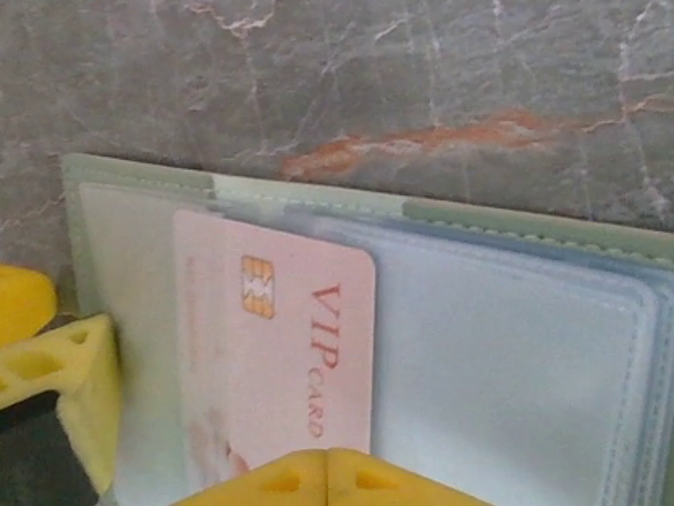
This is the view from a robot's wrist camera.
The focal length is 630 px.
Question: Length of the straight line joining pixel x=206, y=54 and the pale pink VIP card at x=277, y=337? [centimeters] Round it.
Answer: about 6 cm

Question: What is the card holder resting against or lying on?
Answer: The card holder is lying on a grey, stone-patterned surface.

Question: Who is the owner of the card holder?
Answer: The photo does not show who owns the card holder, so I cannot tell.

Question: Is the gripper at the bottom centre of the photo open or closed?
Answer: It appears closed.

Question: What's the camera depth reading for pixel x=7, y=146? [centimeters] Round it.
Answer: about 18 cm

